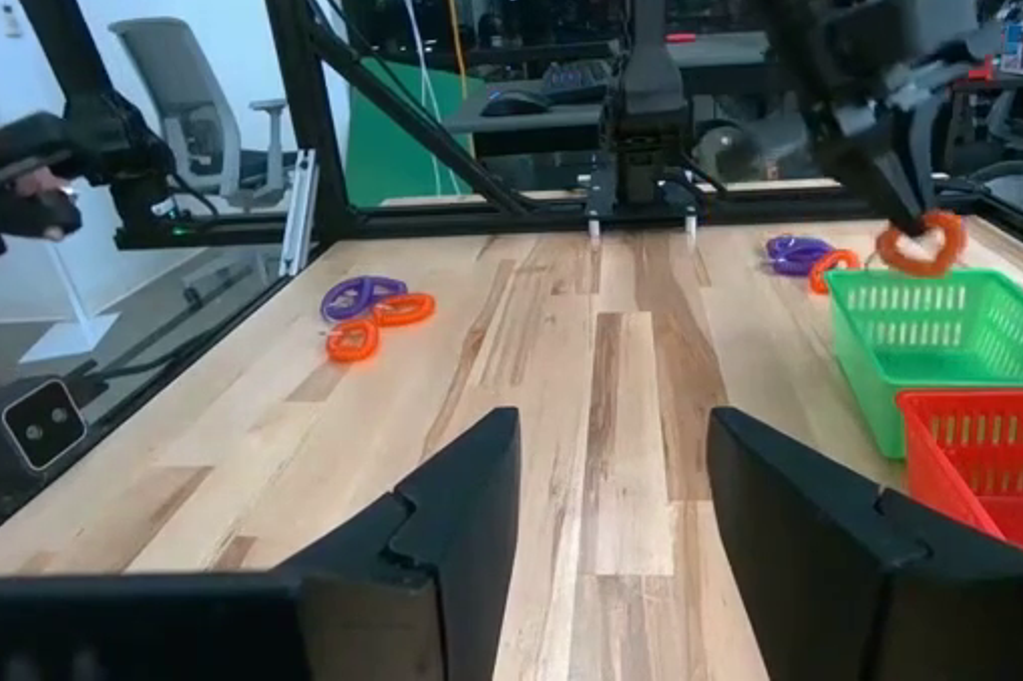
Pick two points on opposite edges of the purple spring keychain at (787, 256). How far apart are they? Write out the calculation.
Physical size ≈ 5.2 cm
Opposite edges: (766, 256), (823, 256)
Apparent size = 823 - 766 = 57 px
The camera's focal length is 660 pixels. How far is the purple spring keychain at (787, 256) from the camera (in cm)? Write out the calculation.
Distance from the camera = focal length × physical size / apparent size = 660 × 5.2 / 57 = 60.2 cm
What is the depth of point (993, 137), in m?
2.634
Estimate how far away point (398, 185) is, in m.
2.176
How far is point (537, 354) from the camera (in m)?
0.488
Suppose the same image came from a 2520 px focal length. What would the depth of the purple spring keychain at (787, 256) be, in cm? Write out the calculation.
Distance from the camera = focal length × physical size / apparent size = 2520 × 5.2 / 57 = 229.9 cm
